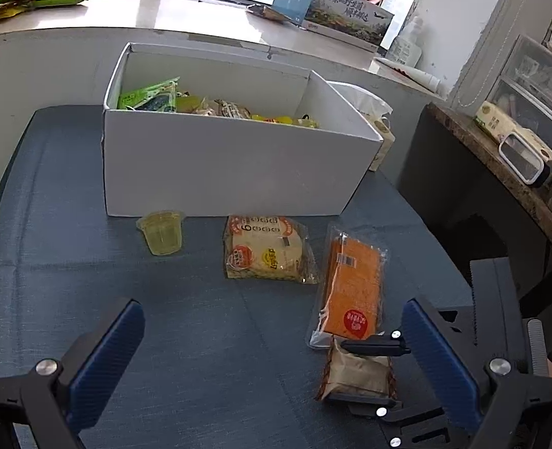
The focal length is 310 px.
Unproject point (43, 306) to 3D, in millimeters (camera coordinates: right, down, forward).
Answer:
(-191, 70, 199)

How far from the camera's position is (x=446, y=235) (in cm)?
126.3

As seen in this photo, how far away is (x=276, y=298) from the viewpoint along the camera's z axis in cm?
28.7

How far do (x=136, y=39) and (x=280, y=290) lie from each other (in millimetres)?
399

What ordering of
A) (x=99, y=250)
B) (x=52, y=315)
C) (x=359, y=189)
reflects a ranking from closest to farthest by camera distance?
(x=52, y=315)
(x=99, y=250)
(x=359, y=189)

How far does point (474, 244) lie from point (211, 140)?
4.238 feet

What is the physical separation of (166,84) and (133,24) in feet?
0.565

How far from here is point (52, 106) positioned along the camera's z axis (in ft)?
1.230

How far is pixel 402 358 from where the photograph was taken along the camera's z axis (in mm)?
277

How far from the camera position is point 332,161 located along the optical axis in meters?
0.326

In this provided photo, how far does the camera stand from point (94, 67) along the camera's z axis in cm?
36.8

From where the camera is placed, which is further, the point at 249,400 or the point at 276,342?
the point at 276,342

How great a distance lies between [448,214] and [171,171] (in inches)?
51.75

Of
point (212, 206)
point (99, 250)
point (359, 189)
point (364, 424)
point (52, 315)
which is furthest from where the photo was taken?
point (359, 189)

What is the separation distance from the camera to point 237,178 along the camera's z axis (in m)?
0.303

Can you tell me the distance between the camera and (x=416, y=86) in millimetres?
687

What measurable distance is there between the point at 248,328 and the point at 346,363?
0.088 metres

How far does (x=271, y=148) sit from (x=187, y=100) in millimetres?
143

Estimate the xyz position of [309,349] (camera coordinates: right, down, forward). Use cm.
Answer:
(2.9, 11.1, 26.0)

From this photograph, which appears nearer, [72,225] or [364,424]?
[364,424]

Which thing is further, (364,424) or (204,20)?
(204,20)

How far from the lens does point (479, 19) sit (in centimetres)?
56.3

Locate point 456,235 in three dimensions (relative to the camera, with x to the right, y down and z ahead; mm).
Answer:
(798, 59, 1226)
